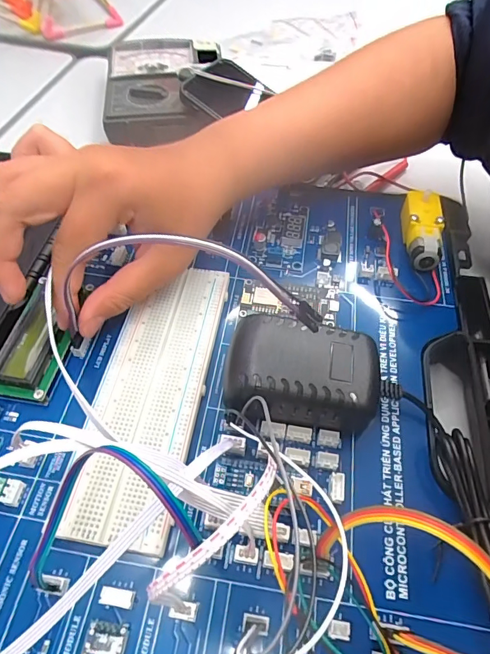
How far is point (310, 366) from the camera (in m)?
0.21
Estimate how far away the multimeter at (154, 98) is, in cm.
44.3
